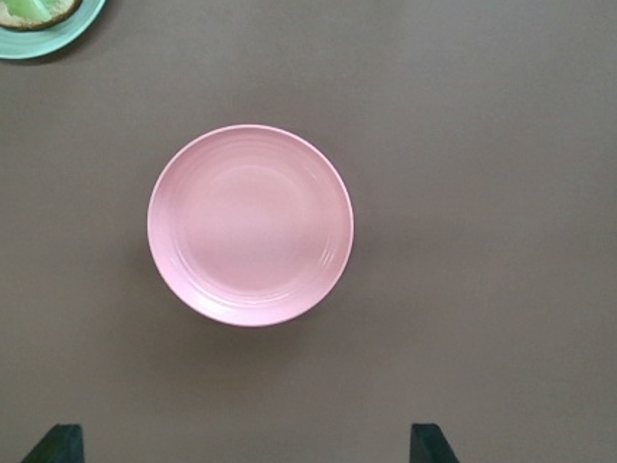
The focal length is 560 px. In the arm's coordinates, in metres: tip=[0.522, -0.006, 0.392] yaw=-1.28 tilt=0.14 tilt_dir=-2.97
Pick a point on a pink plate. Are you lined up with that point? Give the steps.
Pink plate: pixel (248, 207)
Spot straight below the gripper: (279, 201)
Gap right in the picture ≈ -0.031 m
Gap up in the picture ≈ -0.005 m
Picture right, in the arm's axes = (cos(yaw), sin(yaw)) = (cos(-1.28), sin(-1.28)) = (0.287, -0.958)
Picture up, in the arm's axes = (-sin(yaw), cos(yaw)) = (0.958, 0.287)
Move = gap right * picture right + gap up * picture up = -0.031 * (0.287, -0.958) + (-0.005) * (0.958, 0.287) = (-0.014, 0.028) m
Goal = tip + move = (0.522, -0.006) + (-0.014, 0.028) = (0.508, 0.022) m
Length of the move = sqrt((-0.014)^2 + 0.028^2) = 0.031 m
Lined up (within 0.02 m)? 0.031 >= 0.02, so no
